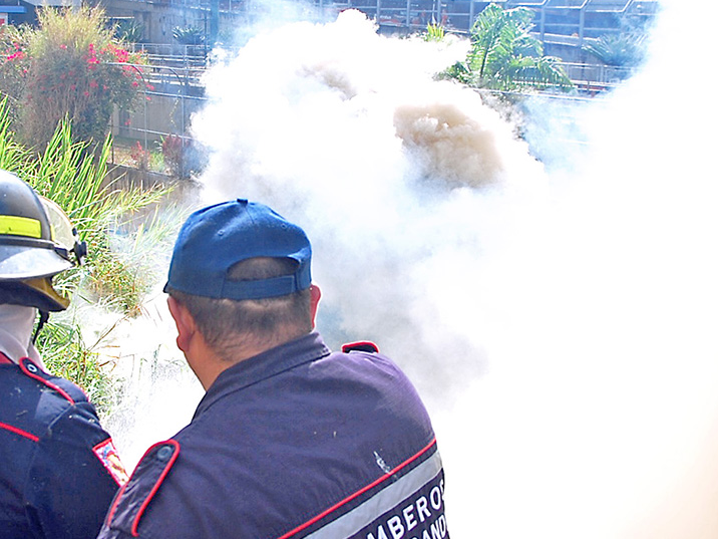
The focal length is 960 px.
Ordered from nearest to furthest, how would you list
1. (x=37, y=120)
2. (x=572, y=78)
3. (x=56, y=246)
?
(x=56, y=246)
(x=37, y=120)
(x=572, y=78)

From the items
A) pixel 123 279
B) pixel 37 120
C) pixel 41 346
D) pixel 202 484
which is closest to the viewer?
pixel 202 484

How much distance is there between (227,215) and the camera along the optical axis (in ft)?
5.44

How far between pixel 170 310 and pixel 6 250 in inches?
16.5

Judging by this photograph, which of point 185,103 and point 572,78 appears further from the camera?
point 572,78

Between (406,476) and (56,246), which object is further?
(56,246)

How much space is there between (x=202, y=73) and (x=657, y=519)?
44.7 ft

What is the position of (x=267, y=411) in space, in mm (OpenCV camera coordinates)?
(-141, 218, 1488)

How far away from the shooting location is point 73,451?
5.39 feet

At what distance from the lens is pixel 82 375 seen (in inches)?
184

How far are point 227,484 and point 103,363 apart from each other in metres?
3.69

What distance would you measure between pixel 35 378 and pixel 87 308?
149 inches

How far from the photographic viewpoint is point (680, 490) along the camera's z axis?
5.23 metres

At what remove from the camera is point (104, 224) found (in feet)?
20.2

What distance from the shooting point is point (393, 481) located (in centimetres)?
156

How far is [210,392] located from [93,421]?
268mm

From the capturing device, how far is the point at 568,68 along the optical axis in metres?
18.5

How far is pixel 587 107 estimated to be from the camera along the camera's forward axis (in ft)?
42.4

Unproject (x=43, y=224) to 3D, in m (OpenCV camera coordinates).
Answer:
(-0.66, -0.09, 2.03)

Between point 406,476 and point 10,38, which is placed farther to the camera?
point 10,38

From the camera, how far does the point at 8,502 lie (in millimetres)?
1601

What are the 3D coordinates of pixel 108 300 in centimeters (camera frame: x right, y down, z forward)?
(-149, 19, 576)

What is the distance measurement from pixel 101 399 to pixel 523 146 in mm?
8144
